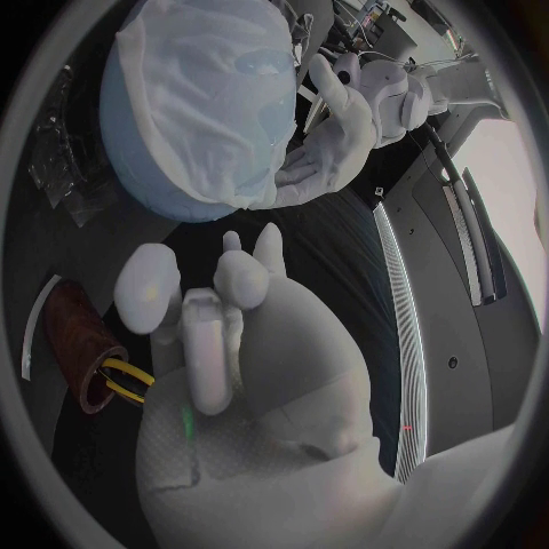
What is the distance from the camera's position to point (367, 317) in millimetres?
969

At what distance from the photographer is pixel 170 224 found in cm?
27.1

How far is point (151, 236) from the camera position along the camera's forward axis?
232 millimetres
